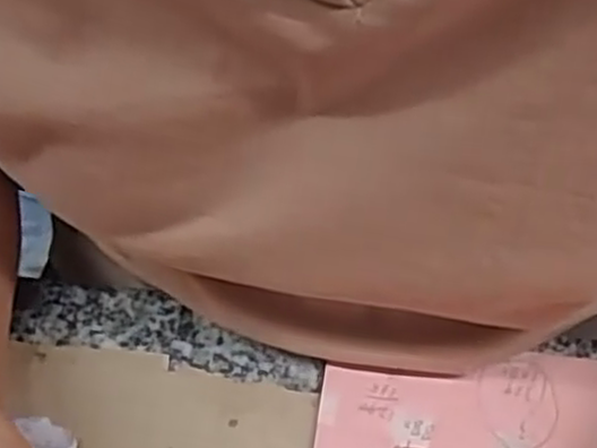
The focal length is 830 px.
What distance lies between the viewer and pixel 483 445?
13.20 inches

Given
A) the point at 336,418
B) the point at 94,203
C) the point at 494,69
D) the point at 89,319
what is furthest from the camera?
the point at 89,319

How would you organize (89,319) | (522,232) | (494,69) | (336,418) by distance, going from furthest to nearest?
(89,319) > (336,418) > (522,232) > (494,69)

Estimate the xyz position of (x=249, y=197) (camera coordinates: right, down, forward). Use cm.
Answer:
(-1.6, -0.9, 27.9)

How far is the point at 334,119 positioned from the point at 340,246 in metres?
0.047

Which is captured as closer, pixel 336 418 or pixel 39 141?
pixel 39 141

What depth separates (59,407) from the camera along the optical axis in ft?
1.146

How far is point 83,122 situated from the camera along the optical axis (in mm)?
265

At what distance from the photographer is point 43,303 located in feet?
1.256

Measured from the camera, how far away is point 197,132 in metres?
0.267

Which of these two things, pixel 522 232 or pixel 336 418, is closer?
pixel 522 232

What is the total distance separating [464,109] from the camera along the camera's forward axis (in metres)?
0.244

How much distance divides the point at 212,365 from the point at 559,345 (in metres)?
0.153

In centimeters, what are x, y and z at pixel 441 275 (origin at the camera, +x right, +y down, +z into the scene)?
(4.9, 1.8, 28.0)

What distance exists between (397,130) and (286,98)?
35mm

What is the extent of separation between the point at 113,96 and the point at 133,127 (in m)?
0.011

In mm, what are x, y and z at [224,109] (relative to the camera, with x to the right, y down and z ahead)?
(-23, -35, 262)

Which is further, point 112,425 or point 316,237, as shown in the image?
point 112,425

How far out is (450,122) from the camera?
248mm

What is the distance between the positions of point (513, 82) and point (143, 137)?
0.115m

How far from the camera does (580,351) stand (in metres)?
0.357

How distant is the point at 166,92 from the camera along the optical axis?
261 mm

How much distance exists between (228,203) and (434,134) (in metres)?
0.074
